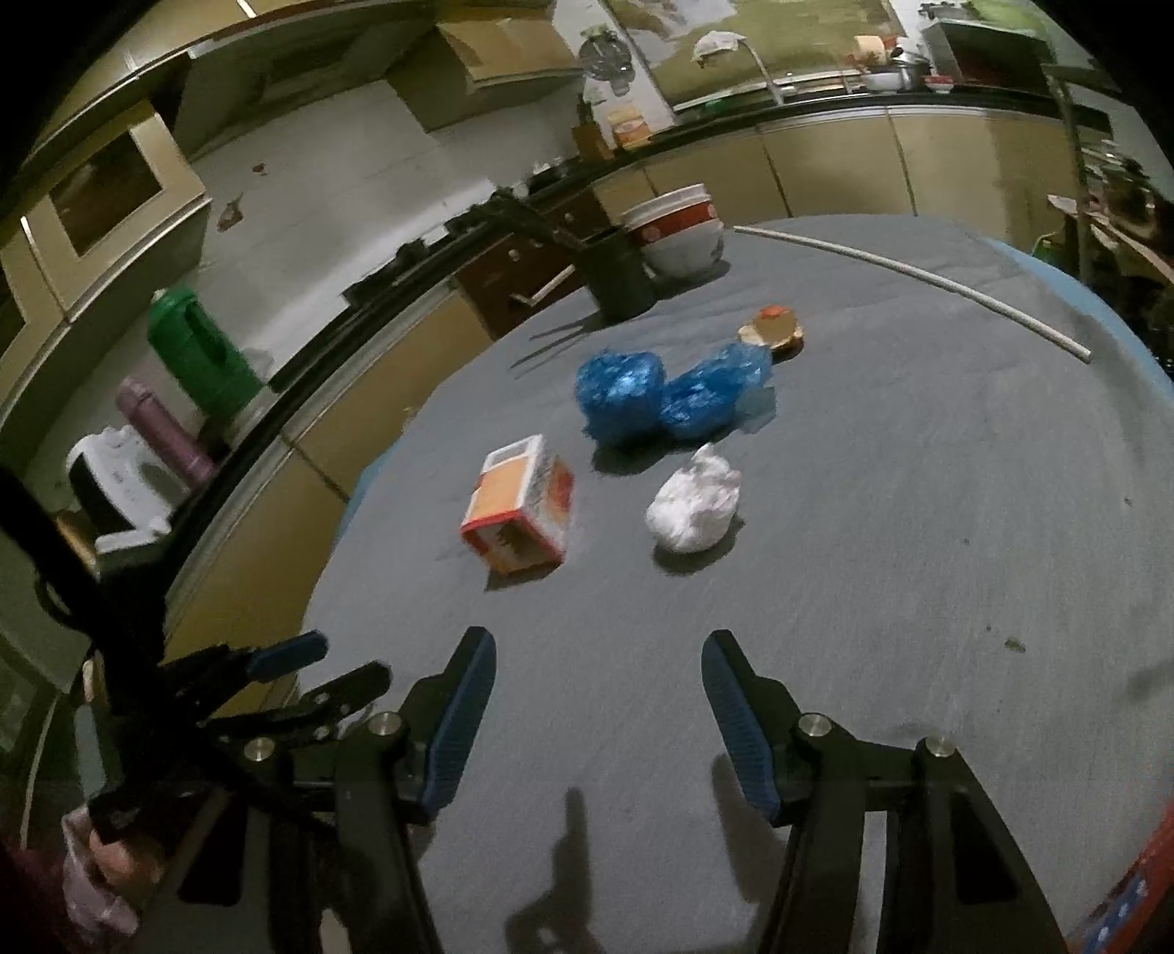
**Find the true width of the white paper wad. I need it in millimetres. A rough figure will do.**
54 mm.

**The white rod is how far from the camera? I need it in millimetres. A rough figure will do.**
289 mm.

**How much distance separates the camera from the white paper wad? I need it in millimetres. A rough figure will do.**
212 mm.

